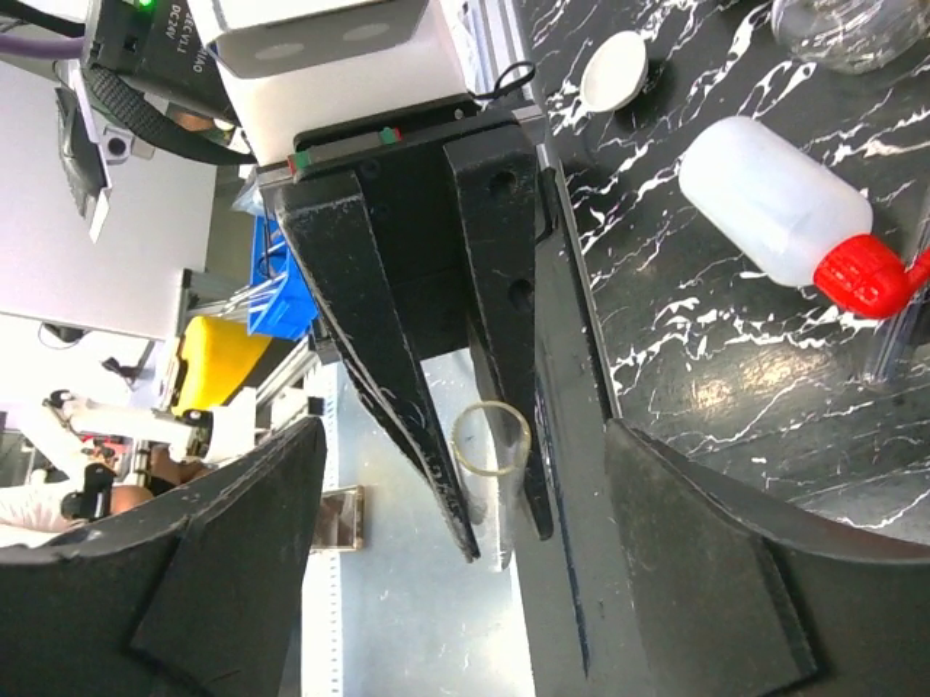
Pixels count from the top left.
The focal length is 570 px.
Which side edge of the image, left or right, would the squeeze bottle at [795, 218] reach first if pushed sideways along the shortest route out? Right
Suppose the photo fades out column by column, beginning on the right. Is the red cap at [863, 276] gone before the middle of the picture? Yes
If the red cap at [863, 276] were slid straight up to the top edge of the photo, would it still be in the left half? No
